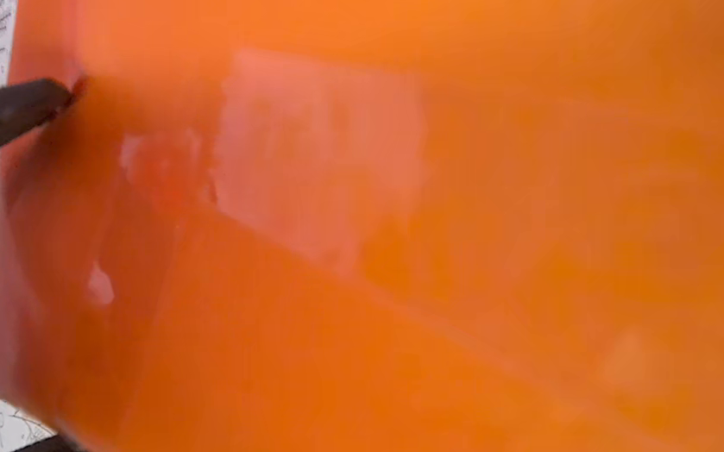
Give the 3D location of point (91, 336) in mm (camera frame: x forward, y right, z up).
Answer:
(81, -41, -16)

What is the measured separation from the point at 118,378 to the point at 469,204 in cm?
5.4

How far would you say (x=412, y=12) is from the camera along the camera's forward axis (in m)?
0.052

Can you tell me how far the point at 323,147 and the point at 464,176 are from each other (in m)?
0.015

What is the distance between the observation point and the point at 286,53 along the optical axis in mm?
62

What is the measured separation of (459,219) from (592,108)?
0.45 inches

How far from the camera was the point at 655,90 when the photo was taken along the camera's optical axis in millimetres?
43

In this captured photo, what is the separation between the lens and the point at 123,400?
0.239 ft

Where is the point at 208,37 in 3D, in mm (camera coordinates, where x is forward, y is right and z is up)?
(72, -20, 22)

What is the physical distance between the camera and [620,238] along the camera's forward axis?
0.042 m

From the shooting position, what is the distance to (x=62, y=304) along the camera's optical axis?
88 mm

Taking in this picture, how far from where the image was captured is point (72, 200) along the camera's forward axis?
0.092m

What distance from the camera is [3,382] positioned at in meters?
0.106

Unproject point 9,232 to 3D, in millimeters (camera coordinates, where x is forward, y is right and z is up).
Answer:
(108, -72, -1)

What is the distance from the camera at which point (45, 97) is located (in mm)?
97
